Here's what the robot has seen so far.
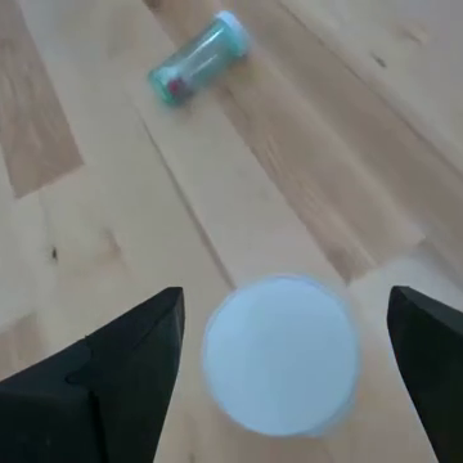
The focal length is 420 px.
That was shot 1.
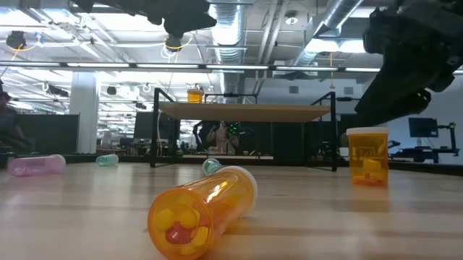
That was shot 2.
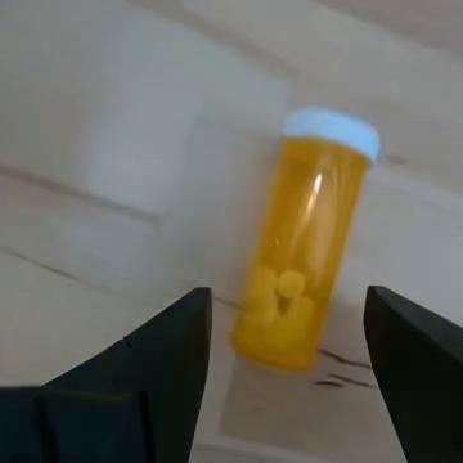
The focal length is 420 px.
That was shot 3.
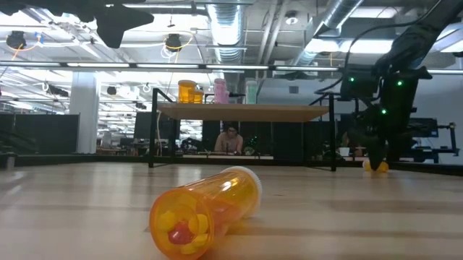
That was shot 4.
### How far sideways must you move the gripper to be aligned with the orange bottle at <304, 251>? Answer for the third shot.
0.003 metres right, more or less.

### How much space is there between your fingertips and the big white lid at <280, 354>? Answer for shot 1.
Approximately 0.019 metres.

